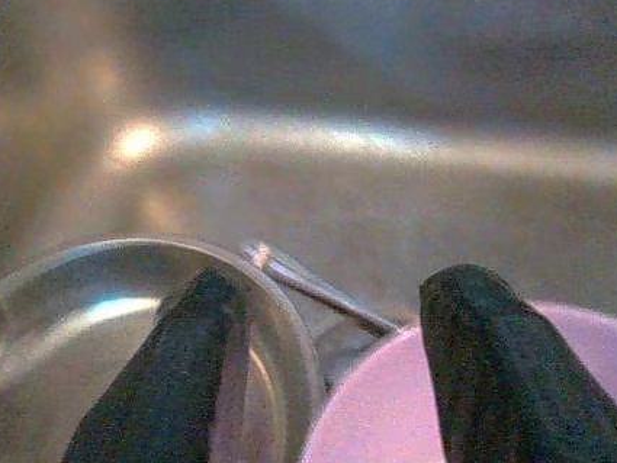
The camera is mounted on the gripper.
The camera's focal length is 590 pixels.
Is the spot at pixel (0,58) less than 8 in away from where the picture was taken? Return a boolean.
false
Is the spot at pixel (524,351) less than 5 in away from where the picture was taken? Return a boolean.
true
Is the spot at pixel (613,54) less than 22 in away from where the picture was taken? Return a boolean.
true
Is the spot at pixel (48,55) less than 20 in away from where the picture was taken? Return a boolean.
true
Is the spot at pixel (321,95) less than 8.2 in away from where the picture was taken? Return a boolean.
false
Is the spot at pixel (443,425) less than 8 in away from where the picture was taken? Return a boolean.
true
